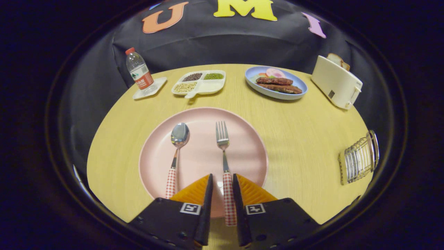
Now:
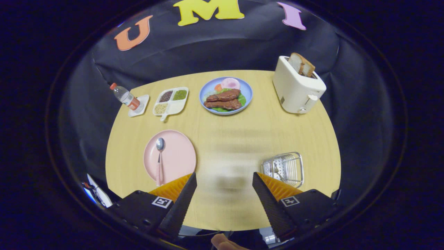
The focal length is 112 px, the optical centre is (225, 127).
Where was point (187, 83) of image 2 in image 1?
[221, 68]
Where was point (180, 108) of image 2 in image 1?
[217, 87]
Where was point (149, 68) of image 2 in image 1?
[170, 54]
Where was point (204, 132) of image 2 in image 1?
[262, 118]
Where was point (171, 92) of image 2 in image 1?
[200, 74]
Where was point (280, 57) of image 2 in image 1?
[319, 56]
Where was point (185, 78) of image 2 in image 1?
[215, 65]
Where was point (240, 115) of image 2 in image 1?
[297, 103]
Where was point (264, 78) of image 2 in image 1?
[302, 76]
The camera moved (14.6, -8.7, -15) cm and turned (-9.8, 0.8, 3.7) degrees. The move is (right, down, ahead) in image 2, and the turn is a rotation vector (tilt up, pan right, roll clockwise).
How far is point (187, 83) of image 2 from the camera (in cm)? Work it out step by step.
Same point in image 1: (221, 68)
Lens distortion: too large to triangulate
Depth by eye ≈ 51.1 cm
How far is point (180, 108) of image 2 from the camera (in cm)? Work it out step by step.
Same point in image 1: (217, 87)
Lens distortion: too large to triangulate
Depth by eye ≈ 41.8 cm
